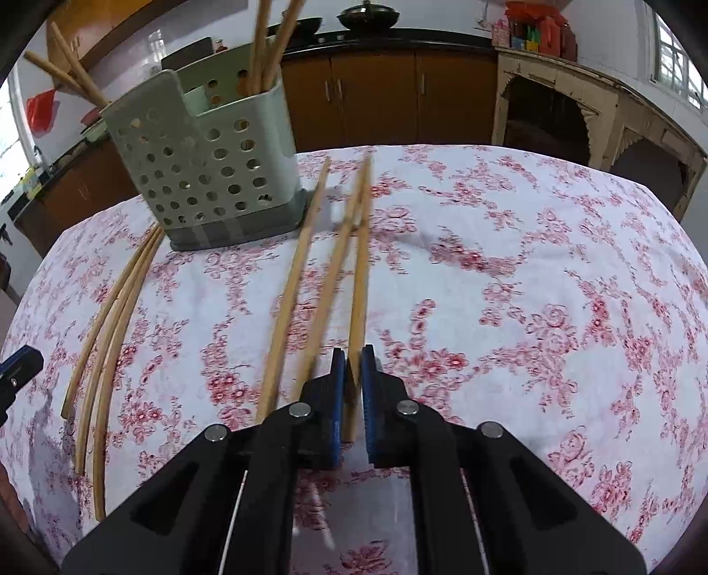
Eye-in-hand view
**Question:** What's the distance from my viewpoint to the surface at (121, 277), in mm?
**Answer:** The surface at (121, 277) sits about 192 millimeters away.

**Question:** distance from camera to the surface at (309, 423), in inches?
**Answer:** I'd estimate 3.0 inches.

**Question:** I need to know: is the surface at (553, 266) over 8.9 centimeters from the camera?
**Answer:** Yes

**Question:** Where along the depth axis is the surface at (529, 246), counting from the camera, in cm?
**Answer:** I'd say 17.3 centimeters.

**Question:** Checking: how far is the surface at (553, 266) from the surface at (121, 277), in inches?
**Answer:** That's roughly 14.5 inches.

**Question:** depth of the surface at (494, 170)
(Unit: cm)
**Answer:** The surface at (494, 170) sits about 24.7 centimeters away.

